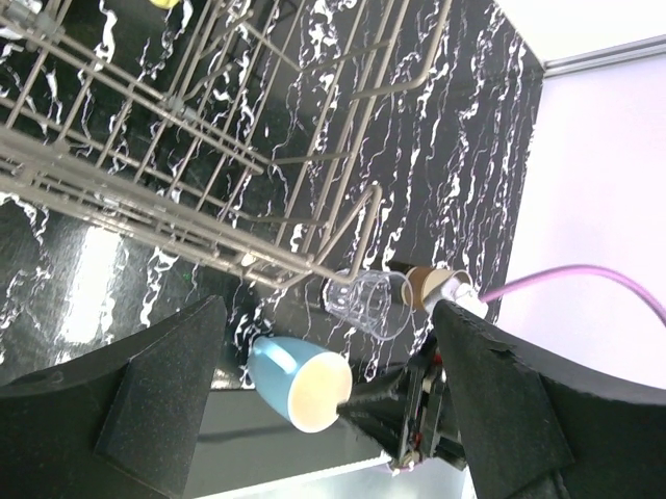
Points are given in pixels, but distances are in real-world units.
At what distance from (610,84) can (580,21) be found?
0.512 ft

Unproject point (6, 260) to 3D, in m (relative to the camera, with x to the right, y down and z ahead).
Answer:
(-0.256, 0.006, 0.314)

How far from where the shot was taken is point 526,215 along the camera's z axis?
0.90 metres

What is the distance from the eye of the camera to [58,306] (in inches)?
13.38

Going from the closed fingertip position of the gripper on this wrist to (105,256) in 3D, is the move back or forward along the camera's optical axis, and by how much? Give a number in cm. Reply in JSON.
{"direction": "forward", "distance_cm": 21.0}

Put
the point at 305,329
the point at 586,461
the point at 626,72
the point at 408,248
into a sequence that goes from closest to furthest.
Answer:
the point at 586,461
the point at 305,329
the point at 408,248
the point at 626,72

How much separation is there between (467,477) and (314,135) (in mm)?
792

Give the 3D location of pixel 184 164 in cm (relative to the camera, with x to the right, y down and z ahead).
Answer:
(-14.5, -8.6, 39.2)

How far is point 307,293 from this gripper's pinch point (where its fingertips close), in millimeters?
371

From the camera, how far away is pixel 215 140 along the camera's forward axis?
15.02 inches

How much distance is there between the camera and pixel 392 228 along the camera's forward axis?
24.14 inches

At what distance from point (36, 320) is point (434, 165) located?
56.4 centimetres

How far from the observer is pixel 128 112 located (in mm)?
357

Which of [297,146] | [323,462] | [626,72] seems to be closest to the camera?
[297,146]

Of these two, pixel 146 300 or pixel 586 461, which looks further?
pixel 146 300

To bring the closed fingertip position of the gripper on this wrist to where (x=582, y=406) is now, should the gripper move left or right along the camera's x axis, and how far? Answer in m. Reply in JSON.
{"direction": "right", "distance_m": 0.041}

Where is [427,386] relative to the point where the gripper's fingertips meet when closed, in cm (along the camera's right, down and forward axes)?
(8.0, 9.3, 19.1)

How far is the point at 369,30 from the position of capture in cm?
53.9

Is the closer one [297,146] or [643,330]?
[297,146]

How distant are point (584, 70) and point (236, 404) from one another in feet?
3.22

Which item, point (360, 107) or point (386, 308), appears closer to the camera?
point (360, 107)

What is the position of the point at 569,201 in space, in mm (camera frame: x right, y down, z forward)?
(505, -112, 864)

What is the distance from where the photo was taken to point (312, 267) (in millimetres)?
216

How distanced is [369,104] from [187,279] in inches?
9.66

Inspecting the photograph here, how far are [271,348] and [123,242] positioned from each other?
0.17 m

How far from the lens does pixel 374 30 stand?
545 mm

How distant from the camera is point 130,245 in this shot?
1.222ft
